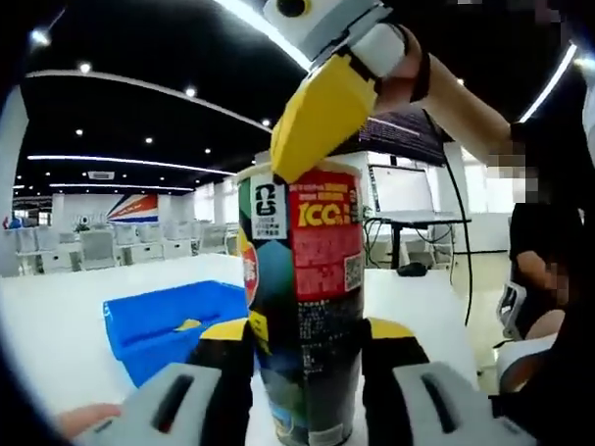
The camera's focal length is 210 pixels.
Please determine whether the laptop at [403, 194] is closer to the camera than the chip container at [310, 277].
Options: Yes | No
No
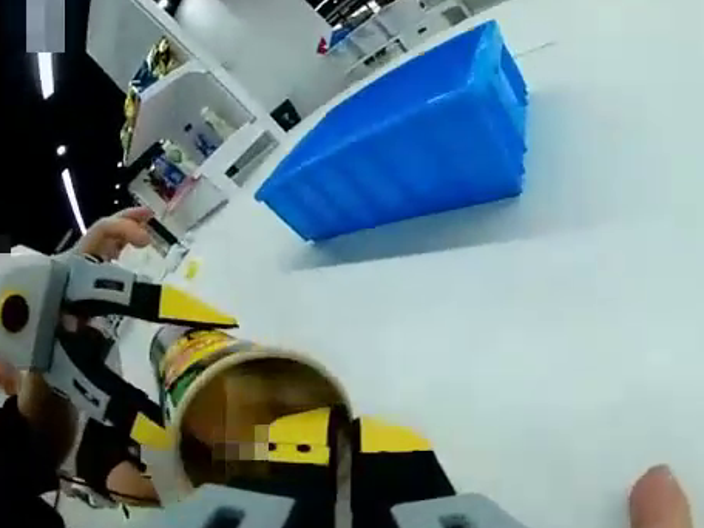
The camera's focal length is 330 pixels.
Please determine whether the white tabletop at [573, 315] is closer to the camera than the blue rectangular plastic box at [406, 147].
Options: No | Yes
Yes
